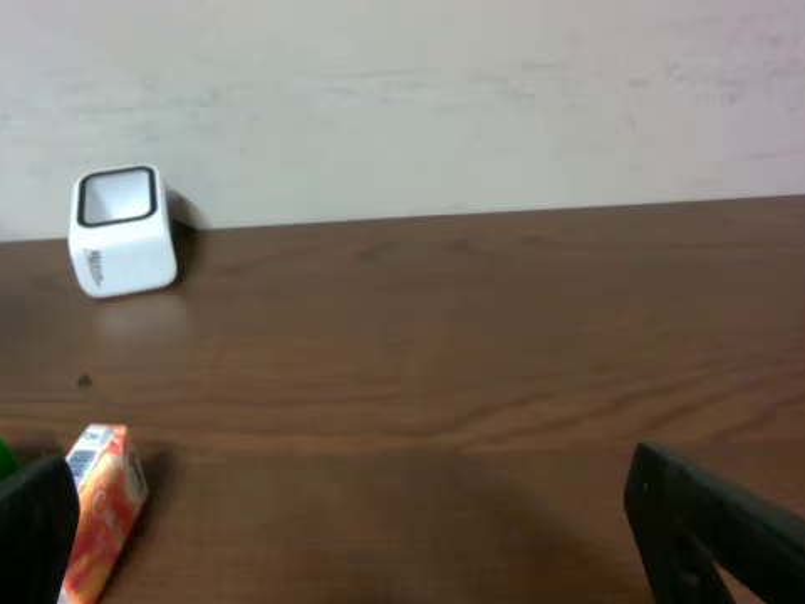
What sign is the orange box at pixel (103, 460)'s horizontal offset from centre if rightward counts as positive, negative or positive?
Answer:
Negative.
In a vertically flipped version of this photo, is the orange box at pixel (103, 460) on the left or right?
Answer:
Left.
